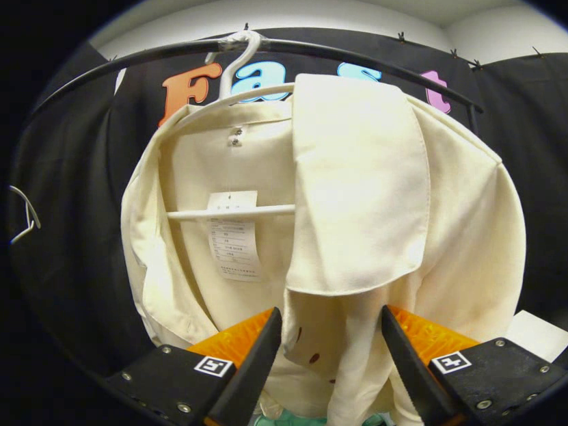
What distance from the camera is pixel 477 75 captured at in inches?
26.76

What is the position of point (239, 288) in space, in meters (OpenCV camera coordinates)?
(-0.046, 0.083, 0.200)

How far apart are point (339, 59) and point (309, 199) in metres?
0.22

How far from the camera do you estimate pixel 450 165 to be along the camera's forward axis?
0.09 metres

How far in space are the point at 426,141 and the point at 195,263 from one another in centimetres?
22.7

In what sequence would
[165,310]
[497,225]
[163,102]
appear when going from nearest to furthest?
[497,225] → [165,310] → [163,102]

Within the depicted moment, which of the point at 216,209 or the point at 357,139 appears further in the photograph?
the point at 216,209

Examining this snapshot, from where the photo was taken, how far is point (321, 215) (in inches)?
3.75

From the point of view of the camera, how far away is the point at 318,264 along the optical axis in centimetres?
9.0

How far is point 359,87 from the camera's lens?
0.360 ft

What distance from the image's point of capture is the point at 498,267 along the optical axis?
8.4cm

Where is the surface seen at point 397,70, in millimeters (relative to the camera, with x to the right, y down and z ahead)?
(141, -224, 206)

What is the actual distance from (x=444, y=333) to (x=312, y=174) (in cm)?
11.8

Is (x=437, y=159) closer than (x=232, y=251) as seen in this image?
Yes

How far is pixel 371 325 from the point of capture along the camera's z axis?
4.28 inches

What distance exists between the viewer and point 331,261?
0.09 meters

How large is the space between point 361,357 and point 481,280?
0.334 feet

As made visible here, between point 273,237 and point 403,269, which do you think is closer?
point 403,269

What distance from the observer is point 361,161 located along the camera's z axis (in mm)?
99

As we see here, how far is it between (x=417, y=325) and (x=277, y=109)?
212 millimetres

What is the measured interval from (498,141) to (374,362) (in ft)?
4.58

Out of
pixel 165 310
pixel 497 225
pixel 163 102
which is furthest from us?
pixel 163 102

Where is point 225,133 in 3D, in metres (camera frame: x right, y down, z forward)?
(-0.058, -0.083, 0.188)
